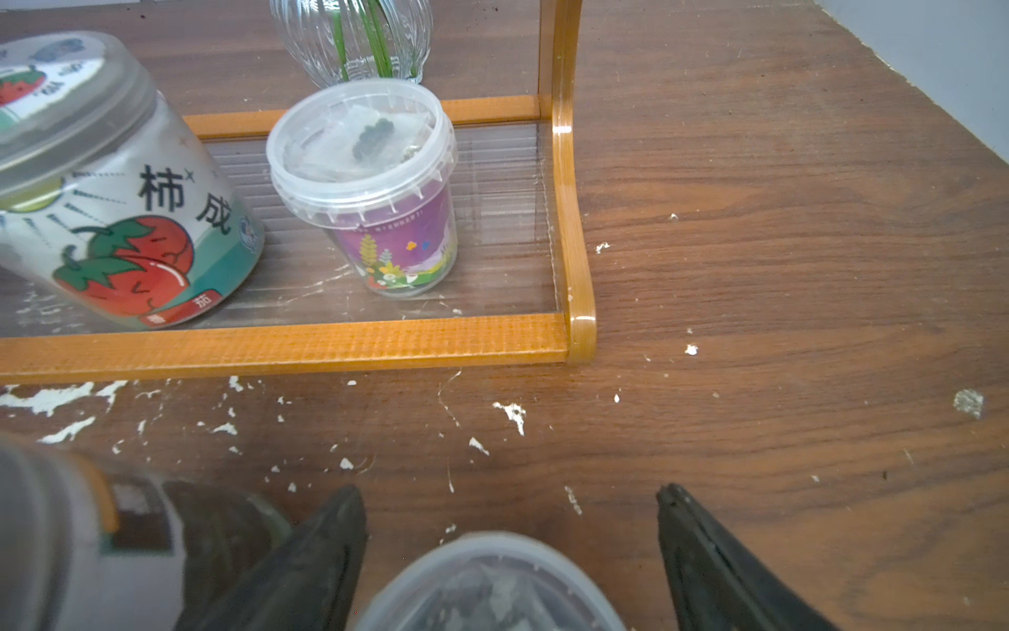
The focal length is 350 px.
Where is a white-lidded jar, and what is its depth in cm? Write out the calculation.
Location: (362, 159)
Opposite edges: (275, 187), (448, 187)
Span in the image = 448 - 275 = 173 px
Actual span ≈ 6.0 cm
Depth = focal length · actual span / span in the image = 350 · 6.0 / 173 = 12.1 cm
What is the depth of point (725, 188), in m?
0.23
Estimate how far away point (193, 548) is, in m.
0.09
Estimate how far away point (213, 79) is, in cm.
32.1
